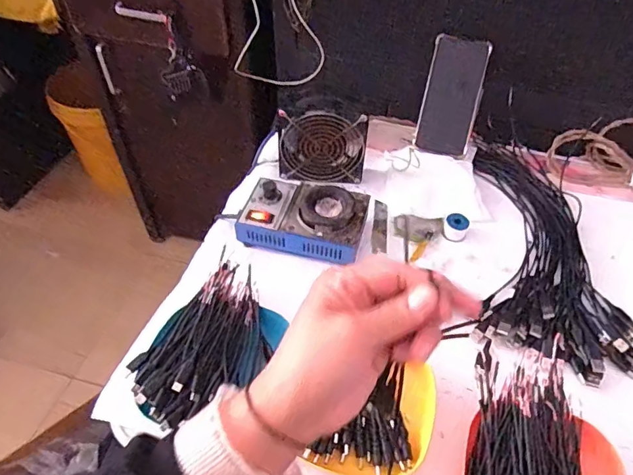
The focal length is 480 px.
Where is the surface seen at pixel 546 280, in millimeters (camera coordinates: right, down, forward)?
(277, 52, 560)

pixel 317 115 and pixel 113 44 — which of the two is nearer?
pixel 317 115

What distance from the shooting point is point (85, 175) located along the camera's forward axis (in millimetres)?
1331

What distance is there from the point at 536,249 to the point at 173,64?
25.40 inches

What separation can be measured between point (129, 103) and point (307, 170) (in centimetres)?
50.4

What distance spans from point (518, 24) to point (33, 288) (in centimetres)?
123.8

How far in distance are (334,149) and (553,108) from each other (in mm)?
346

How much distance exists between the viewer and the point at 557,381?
441mm

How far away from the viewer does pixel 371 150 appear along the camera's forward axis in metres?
0.784

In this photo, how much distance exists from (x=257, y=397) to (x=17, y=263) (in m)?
1.225

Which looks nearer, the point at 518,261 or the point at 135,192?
the point at 518,261

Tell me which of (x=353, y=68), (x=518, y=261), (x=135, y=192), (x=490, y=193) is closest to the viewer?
(x=518, y=261)

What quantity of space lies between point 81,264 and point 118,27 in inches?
26.65

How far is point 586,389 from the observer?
48.0cm

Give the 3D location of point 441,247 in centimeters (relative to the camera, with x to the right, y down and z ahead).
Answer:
(16.2, 1.3, 61.2)

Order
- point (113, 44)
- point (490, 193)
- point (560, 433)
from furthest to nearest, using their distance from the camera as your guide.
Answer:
point (113, 44)
point (490, 193)
point (560, 433)

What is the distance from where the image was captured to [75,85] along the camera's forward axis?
126.3 centimetres

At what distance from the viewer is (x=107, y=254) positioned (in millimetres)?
1297

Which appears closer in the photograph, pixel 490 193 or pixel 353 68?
pixel 490 193

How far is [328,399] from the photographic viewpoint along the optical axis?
10.74 inches

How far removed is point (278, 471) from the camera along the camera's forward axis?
28.3cm

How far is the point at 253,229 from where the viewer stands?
0.584 metres

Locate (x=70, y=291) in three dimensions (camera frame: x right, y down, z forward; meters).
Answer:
(-0.631, 0.139, 1.273)
